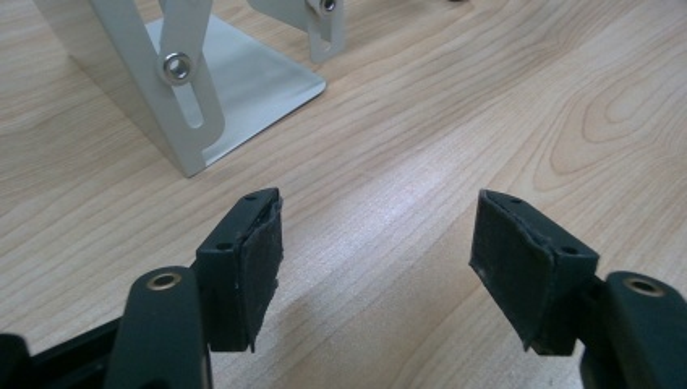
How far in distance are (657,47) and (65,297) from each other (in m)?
0.33

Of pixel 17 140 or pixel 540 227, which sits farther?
pixel 17 140

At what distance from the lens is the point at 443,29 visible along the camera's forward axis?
0.23 metres

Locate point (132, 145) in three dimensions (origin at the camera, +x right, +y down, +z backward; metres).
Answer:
(-0.097, -0.023, -0.161)

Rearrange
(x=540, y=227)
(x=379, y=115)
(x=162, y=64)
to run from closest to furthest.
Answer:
(x=540, y=227), (x=162, y=64), (x=379, y=115)

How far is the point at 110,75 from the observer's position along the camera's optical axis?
0.14m

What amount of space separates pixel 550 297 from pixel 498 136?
11.3 centimetres

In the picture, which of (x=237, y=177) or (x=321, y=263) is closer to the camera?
(x=321, y=263)

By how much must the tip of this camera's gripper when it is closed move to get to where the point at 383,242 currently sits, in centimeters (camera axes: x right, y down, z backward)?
(0.5, 1.0, -1.7)

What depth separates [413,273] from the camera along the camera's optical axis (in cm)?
12.3

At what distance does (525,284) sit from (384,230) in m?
0.06

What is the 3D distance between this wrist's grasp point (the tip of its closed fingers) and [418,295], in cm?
3.1

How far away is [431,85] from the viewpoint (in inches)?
7.47

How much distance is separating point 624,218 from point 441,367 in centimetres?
9.7

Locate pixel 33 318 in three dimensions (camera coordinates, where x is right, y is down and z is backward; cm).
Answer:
(-10.0, 4.0, -11.2)

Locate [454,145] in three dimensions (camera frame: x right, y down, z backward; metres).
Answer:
(0.051, -0.023, -0.162)

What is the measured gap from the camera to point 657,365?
47 millimetres

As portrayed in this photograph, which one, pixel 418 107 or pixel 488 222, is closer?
pixel 488 222

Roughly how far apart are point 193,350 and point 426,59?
198 mm

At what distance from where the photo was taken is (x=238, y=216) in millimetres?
81

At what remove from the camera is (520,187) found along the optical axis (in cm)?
14.6

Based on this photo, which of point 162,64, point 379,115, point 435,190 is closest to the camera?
point 162,64

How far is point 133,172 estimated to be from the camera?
0.15 m

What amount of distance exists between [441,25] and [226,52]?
0.455 feet

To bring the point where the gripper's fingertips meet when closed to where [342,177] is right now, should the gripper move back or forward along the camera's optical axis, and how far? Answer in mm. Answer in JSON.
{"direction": "forward", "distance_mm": 36}

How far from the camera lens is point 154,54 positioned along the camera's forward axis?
109mm

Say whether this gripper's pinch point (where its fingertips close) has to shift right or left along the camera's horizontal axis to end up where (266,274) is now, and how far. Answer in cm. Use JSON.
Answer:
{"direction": "left", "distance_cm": 2.8}
